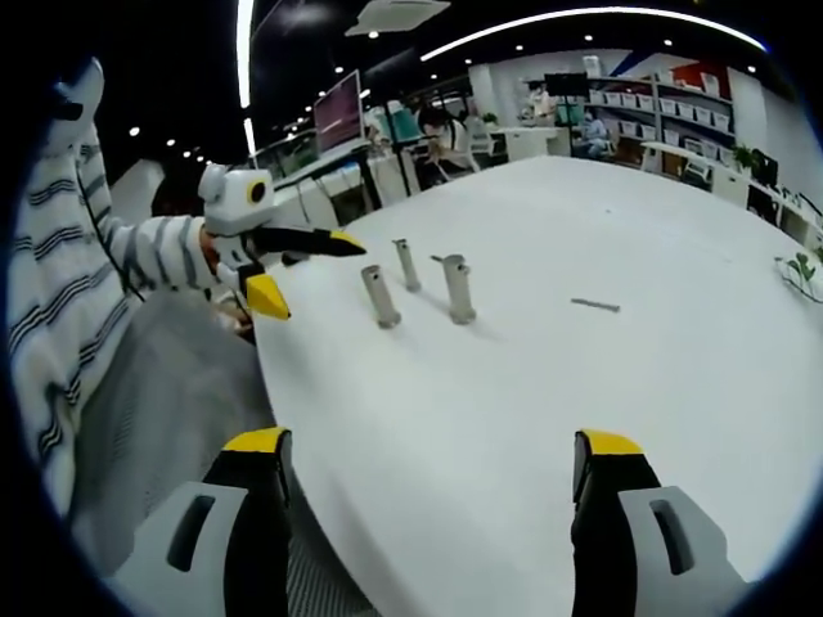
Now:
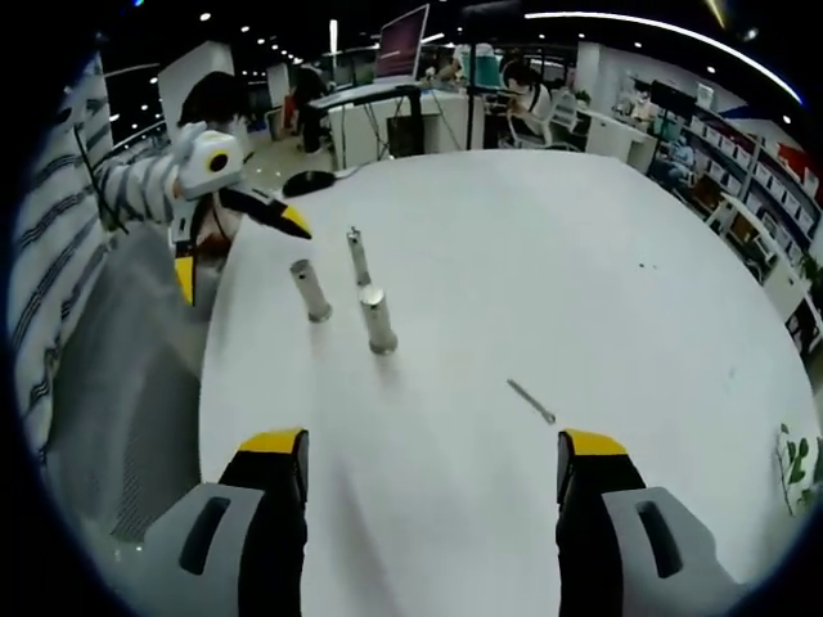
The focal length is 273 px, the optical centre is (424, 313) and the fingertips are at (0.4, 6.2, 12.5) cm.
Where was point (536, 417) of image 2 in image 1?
[611, 315]
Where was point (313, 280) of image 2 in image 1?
[382, 284]
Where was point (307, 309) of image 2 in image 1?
[378, 317]
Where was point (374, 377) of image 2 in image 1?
[471, 340]
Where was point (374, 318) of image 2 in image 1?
[461, 279]
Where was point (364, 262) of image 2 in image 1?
[412, 270]
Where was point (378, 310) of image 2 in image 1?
[462, 269]
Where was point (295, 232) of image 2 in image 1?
[347, 251]
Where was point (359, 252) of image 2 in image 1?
[407, 259]
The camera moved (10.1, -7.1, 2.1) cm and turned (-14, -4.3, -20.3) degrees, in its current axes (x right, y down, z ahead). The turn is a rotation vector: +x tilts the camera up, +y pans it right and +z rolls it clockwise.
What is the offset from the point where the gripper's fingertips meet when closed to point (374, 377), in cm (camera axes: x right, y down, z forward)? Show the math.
Match in image 1: (471, 340)
Lens distortion: small
With the camera's turn undone = (471, 340) rotated by (14, 4.3, 20.3) degrees = (491, 293)
Disparity in x = 491 - 374 = 117 px
Pixels from centre = 491 - 424 = 67 px
Depth = (focal length × move right - pixels from centre × move ahead) / disparity = (273 × 10.1 - 67 × 2.1) / 117 = (2757.3 - 140.7) / 117 = 2616.6 / 117 = 22.4 cm
Right of the camera ≈ -4.2 cm
Down from the camera ≈ 5.4 cm
Offset = (right, down, depth) - fingertips = (-4.2, 5.4, 22.4) - (0.4, 6.2, 12.5) = (-4.6, -0.8, 9.9) cm
Would the fingertips close on that exact spot? no
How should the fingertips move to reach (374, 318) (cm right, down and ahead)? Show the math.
Match in image 1: (461, 279)
Lens distortion: small
With the camera's turn undone = (461, 279) rotated by (14, 4.3, 20.3) degrees = (507, 228)
Disparity in x = 507 - 374 = 133 px
Pixels from centre = 507 - 424 = 83 px
Depth = (focal length × move right - pixels from centre × move ahead) / disparity = (273 × 10.1 - 83 × 2.1) / 133 = (2757.3 - 174.3) / 133 = 2583 / 133 = 19.4 cm
Right of the camera = (x - centre x) × depth / focal length = (374 - 424) × 19.4 / 273 = -3.6 cm
Down from the camera = (y - centre y) × depth / focal length = (318 - 313) × 19.4 / 273 = 0.4 cm
Offset = (right, down, depth) - fingertips = (-3.6, 0.4, 19.4) - (0.4, 6.2, 12.5) = (-4.0, -5.8, 6.9) cm
Would the fingertips close on that exact spot? no
